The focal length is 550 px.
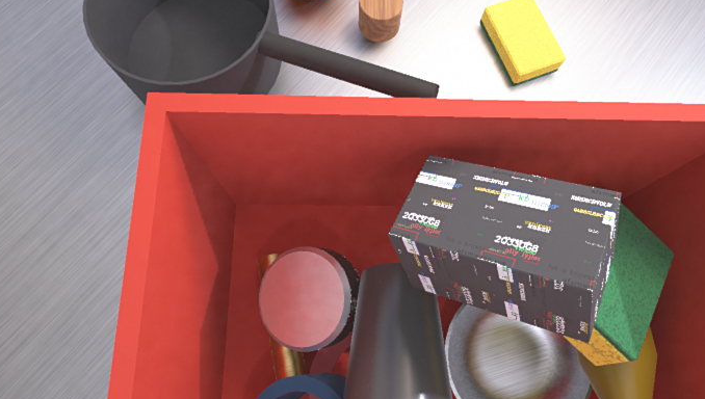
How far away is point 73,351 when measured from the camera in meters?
0.513

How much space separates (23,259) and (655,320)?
578 mm

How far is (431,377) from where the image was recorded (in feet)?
1.193

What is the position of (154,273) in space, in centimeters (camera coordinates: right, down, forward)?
(-11.5, 4.3, 32.4)

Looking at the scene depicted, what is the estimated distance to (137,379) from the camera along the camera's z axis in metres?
0.302

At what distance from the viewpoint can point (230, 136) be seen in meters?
0.376

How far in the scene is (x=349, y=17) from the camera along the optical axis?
0.609m

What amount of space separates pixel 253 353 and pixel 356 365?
0.535 ft

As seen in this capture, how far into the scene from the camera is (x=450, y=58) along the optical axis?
596 mm

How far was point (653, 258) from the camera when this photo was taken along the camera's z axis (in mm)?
410

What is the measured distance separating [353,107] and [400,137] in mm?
49

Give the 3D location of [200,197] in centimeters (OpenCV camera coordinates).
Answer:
(-11.4, -0.1, 41.8)

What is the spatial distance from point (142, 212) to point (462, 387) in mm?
316

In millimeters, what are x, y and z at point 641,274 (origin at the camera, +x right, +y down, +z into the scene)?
(214, 56, 398)

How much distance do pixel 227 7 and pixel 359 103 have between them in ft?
1.108

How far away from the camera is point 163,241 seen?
339 mm

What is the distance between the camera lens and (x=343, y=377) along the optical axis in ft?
1.515
